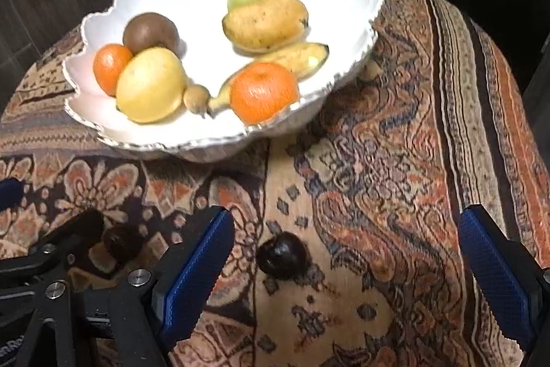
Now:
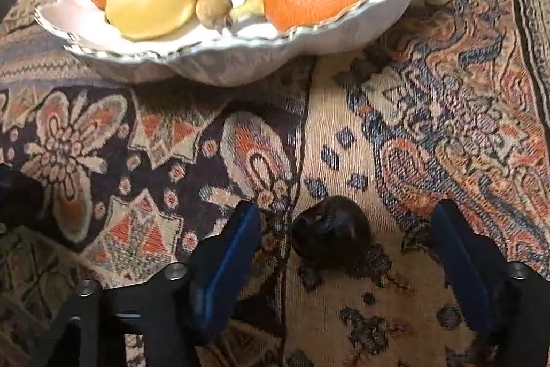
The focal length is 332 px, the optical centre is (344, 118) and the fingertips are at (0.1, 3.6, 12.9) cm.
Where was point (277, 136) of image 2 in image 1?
[247, 192]
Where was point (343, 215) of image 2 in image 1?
[287, 243]
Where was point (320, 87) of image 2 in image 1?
[275, 157]
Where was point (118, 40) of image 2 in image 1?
[130, 125]
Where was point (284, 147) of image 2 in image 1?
[251, 200]
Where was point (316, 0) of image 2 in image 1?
[263, 102]
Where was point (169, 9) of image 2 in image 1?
[164, 102]
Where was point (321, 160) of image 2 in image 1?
[277, 208]
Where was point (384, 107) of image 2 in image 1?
[320, 169]
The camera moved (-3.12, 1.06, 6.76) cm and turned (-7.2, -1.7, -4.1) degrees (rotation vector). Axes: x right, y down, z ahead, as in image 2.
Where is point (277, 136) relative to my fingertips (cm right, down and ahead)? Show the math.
Match in image 1: (247, 192)
Lens distortion: too large to triangulate
Depth ≈ 15.5 cm
Right of the camera = (x - centre x) × depth / focal length = (277 - 344) × 15.5 / 332 = -3.1 cm
Down from the camera = (y - centre y) × depth / focal length = (136 - 118) × 15.5 / 332 = 0.8 cm
From the fingertips = (right, down, depth) - fingertips = (-3.1, 0.8, 15.5) - (0.1, 3.6, 12.9) = (-3.2, -2.8, 2.6) cm
Between the fingers? no
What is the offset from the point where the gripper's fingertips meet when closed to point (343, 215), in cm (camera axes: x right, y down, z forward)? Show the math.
Match in image 1: (287, 243)
Lens distortion: too large to triangulate
Depth ≈ 11.5 cm
Right of the camera ≈ -0.1 cm
Down from the camera ≈ 3.5 cm
From the fingertips = (right, down, depth) - fingertips = (-0.1, 3.5, 11.5) - (0.1, 3.6, 12.9) = (-0.2, -0.1, -1.4) cm
Between the fingers? yes
